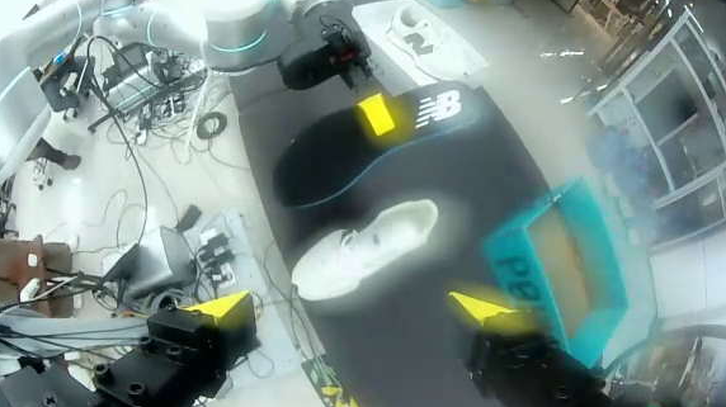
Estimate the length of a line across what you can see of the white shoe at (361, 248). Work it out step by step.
True size ≈ 27.8 cm
Endpoints: (298, 290), (432, 202)
Apparent size = √((432 - 298)² + (290 - 202)²) = 160 px
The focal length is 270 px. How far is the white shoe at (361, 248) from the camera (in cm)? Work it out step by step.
Distance = focal length × true size / apparent size = 270 × 27.8 / 160 = 46.9 cm
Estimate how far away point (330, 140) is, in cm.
29.2
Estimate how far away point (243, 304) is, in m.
0.097
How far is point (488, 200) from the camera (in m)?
0.586
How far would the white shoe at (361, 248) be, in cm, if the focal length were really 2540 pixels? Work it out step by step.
Distance = focal length × true size / apparent size = 2540 × 27.8 / 160 = 441.3 cm
